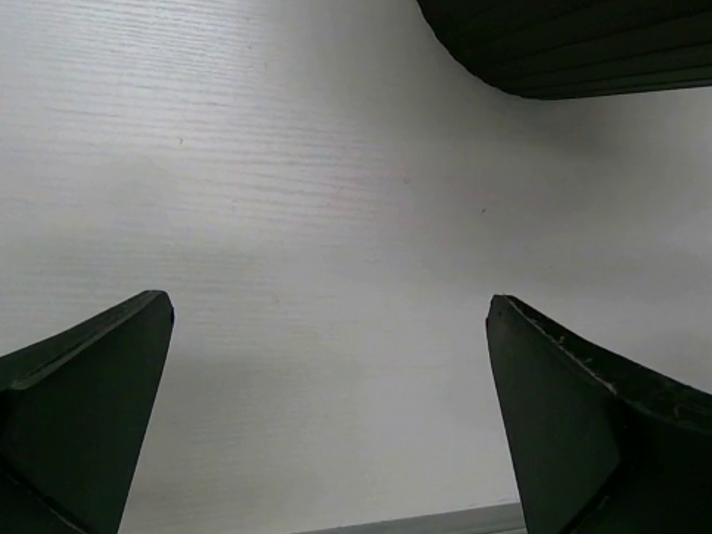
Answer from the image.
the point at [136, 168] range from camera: 271 millimeters
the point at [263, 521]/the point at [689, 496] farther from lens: The point at [263, 521]
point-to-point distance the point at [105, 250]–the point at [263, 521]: 169 millimeters
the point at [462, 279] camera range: 342 millimeters
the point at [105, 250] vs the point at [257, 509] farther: The point at [257, 509]
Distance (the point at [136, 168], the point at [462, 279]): 189 millimeters
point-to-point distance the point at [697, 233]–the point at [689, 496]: 397 millimeters
